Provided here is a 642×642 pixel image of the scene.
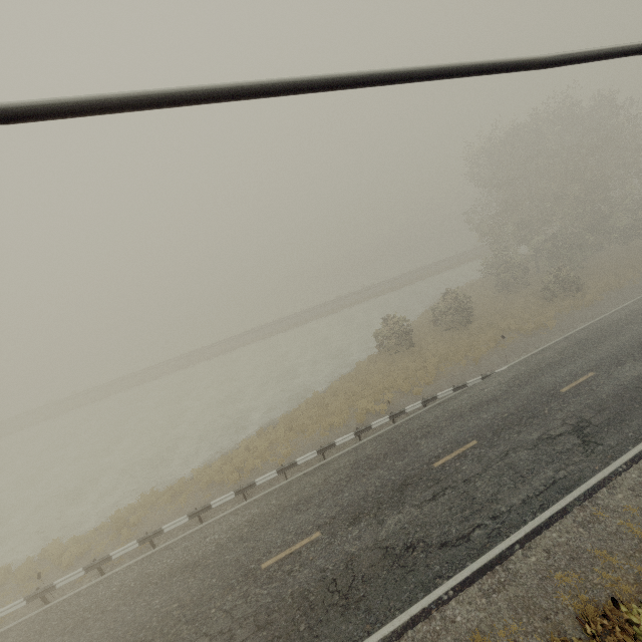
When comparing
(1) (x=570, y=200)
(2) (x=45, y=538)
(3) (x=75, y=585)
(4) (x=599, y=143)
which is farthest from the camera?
(1) (x=570, y=200)

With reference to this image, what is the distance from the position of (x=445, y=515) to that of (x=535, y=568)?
2.64m

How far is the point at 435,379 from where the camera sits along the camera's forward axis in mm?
19859

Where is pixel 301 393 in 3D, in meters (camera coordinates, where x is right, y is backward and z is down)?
(-1.48, -24.36, 5.52)

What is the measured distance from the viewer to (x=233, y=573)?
440 inches

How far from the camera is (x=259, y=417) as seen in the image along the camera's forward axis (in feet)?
74.8

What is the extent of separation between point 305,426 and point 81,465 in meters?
18.6

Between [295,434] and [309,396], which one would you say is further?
[309,396]

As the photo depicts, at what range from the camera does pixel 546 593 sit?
27.3ft

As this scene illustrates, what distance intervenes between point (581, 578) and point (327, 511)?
776cm

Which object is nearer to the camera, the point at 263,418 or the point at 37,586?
the point at 37,586

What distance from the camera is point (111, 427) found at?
1192 inches

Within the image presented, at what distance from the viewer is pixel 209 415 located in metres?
25.9

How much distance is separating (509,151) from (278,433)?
30.4m

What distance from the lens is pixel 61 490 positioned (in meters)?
21.8

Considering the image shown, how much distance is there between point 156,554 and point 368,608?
912 centimetres

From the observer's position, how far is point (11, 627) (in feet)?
38.9

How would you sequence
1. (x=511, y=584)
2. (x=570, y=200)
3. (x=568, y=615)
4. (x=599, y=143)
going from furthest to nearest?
(x=570, y=200) → (x=599, y=143) → (x=511, y=584) → (x=568, y=615)

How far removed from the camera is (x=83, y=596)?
12.2 metres

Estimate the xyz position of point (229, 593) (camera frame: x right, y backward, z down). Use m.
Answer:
(-3.01, -10.52, 8.93)

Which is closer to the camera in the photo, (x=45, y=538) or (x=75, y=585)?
(x=75, y=585)
